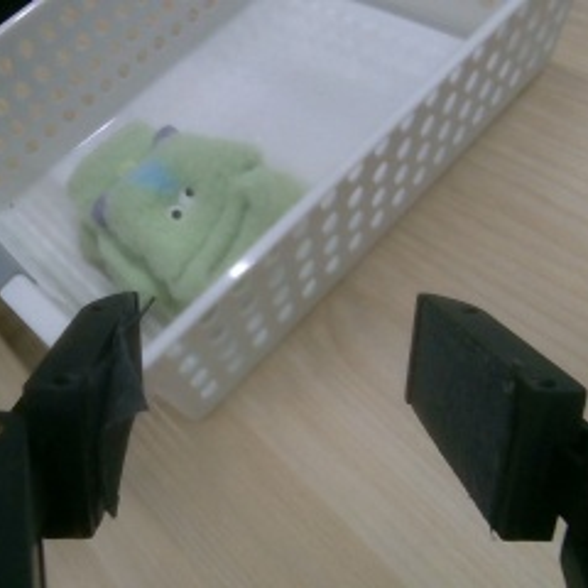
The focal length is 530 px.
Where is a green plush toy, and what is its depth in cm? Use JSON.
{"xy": [180, 194], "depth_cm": 28.4}
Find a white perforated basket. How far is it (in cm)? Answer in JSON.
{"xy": [356, 84], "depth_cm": 29.7}
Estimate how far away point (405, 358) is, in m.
0.224
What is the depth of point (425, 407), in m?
0.100
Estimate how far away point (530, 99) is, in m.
0.266
